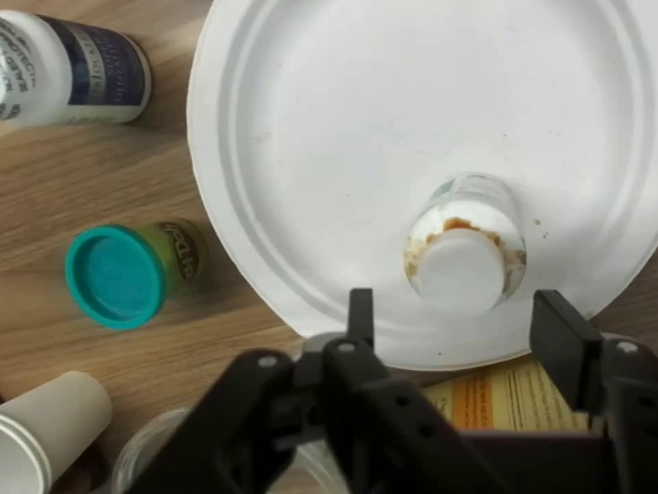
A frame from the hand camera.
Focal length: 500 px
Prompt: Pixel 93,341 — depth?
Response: About 33.1 cm.

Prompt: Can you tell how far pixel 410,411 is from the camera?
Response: About 9.2 cm.

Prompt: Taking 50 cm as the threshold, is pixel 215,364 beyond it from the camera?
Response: No.

